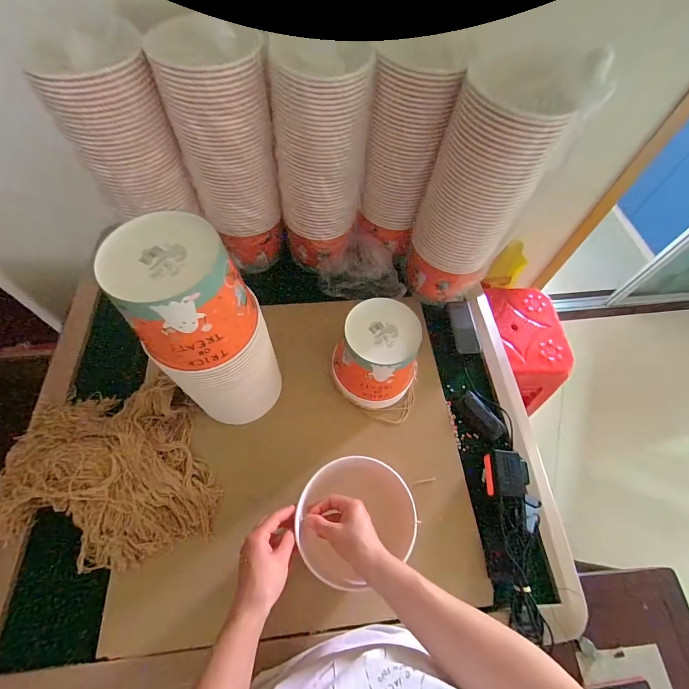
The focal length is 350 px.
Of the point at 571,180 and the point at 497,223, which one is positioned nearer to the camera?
the point at 497,223

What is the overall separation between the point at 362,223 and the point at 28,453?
2.471 feet

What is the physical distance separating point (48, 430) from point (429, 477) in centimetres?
67.0

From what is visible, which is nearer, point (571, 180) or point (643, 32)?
point (643, 32)

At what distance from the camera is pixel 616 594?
37.53 inches

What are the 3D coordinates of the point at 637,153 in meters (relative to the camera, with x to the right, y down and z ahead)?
(0.826, -0.539, 0.983)

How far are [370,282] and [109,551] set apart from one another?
0.69 meters

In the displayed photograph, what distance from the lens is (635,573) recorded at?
923 mm

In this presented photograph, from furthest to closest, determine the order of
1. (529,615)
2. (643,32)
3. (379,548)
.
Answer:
1. (643,32)
2. (529,615)
3. (379,548)

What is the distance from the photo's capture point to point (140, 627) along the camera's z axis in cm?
52.6

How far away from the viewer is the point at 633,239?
6.364ft

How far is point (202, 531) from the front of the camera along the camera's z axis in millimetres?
573

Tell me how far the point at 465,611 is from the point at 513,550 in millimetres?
239

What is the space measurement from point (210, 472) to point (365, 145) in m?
0.64

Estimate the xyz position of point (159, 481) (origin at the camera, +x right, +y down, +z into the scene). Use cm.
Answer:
(-30.1, 22.3, 56.9)

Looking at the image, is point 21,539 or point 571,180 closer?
point 21,539

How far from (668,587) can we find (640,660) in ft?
0.65

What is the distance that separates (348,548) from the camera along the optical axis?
430 millimetres

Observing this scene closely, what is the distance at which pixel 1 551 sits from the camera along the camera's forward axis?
0.54m

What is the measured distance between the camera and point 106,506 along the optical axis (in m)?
0.53

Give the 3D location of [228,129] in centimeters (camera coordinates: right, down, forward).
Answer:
(-18.2, -33.6, 54.5)

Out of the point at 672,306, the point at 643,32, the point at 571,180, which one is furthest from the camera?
the point at 672,306

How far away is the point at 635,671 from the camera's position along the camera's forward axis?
29.61 inches
